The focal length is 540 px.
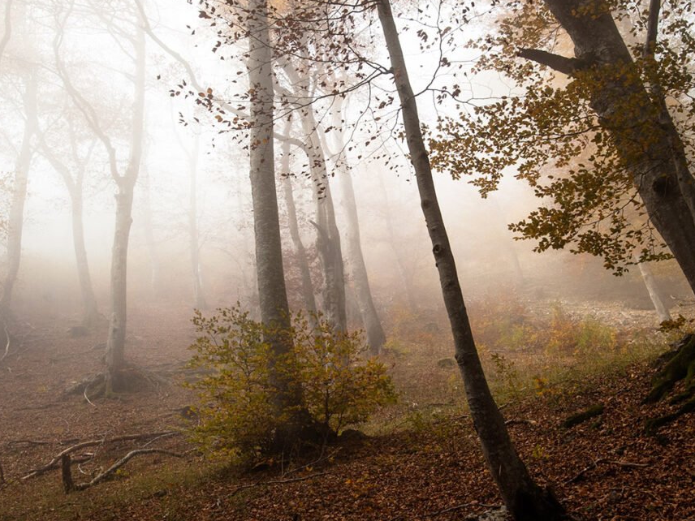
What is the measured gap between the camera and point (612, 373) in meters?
7.71

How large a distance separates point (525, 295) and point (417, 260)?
5853mm

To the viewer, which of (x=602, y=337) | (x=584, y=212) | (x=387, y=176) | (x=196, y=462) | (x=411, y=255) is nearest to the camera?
(x=584, y=212)

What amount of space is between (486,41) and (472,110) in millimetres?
1368

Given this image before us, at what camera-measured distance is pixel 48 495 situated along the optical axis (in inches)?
341

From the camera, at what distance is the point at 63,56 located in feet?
75.8

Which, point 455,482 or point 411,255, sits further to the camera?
point 411,255

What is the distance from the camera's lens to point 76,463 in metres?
10.7

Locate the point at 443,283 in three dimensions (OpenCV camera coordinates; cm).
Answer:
(84, 19, 470)

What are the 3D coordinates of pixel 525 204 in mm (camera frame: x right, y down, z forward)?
(11405, -3615, 34347)

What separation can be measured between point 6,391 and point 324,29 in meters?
16.4

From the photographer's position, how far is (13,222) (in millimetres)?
25236

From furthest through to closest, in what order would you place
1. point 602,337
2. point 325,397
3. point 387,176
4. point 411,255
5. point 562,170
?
point 387,176
point 411,255
point 562,170
point 602,337
point 325,397

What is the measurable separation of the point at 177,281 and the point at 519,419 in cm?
2957

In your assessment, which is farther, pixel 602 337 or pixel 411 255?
pixel 411 255

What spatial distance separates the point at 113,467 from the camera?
374 inches

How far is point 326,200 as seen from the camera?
1817 cm

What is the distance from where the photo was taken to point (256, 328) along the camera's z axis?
25.2ft

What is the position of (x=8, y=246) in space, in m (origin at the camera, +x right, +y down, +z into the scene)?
(-15.53, -0.71, 25.07)

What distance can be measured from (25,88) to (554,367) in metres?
26.6

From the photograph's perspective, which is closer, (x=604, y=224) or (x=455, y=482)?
(x=455, y=482)

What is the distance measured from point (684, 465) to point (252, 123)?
497 centimetres

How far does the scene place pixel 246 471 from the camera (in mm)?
7712
